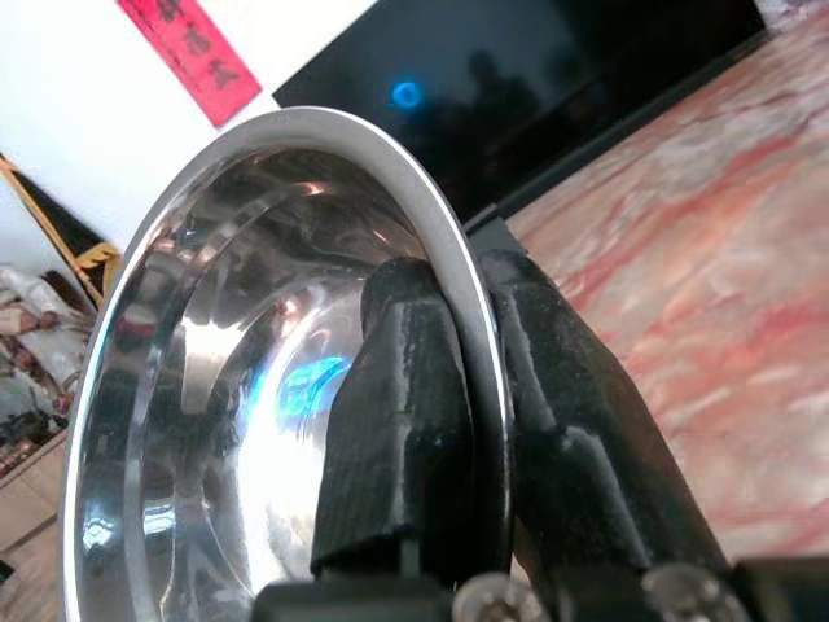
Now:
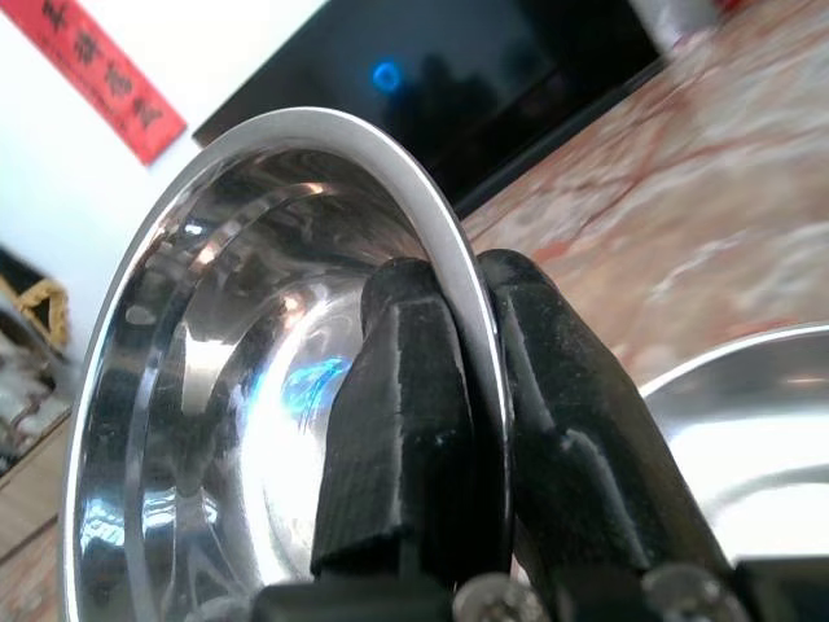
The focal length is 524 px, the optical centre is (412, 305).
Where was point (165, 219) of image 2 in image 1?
moved
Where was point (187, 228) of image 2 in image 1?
moved
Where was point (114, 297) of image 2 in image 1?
moved
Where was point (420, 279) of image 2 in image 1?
on the gripper
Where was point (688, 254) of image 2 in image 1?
out of view
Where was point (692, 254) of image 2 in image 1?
out of view
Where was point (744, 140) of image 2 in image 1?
out of view
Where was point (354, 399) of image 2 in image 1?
on the gripper
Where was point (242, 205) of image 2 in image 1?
moved
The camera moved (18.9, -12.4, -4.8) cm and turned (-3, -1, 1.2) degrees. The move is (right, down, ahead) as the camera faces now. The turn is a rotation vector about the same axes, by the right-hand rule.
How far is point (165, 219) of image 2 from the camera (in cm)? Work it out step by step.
Match in image 1: it moved, so can't triangulate
Estimated depth ~ 14.8 cm
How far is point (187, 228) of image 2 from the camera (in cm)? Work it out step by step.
Match in image 1: it moved, so can't triangulate
Estimated depth ~ 15.2 cm
